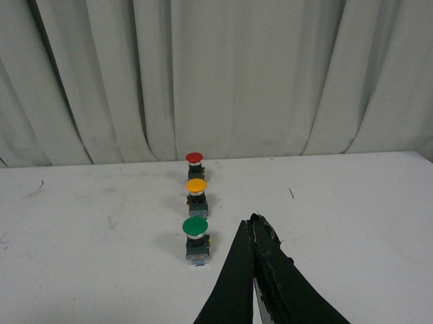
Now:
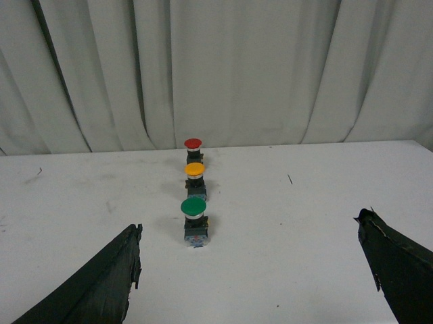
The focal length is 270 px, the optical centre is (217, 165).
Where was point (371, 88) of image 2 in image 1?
[372, 102]
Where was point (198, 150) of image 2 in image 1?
[199, 164]
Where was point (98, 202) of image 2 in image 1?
[100, 217]
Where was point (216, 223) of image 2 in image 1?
[217, 240]
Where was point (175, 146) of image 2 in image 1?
[176, 158]
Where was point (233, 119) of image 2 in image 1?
[234, 132]
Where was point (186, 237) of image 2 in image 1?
[188, 256]
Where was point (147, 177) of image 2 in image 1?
[148, 190]
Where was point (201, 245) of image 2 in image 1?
[203, 263]
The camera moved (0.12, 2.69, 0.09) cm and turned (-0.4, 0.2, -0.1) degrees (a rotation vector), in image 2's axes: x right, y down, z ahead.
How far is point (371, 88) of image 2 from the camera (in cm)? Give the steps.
Match in image 1: (372, 102)
Lens distortion: small
Without the rotation = (372, 102) rotated by (0.4, -0.2, 0.1) degrees = (371, 100)
Shift in y = 100 - 88 = 12 px
Pixels from centre = 100 - 165 = -65 px
Depth = (focal length * move down - pixels from centre * move ahead) / shift = (270 * 2.69 - (-65) * 0.09) / 12 = (726.3 - (-5.85)) / 12 = 732.15 / 12 = 61.0 cm
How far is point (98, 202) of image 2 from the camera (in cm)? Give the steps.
Match in image 1: (100, 217)
Lens distortion: small
Without the rotation = (100, 217) rotated by (0.4, -0.2, 0.1) degrees = (99, 215)
Shift in y = 215 - 202 = 13 px
Pixels from centre = 215 - 165 = 50 px
Depth = (focal length * move down - pixels from centre * move ahead) / shift = (270 * 2.69 - 50 * 0.09) / 13 = (726.3 - 4.5) / 13 = 721.8 / 13 = 55.5 cm
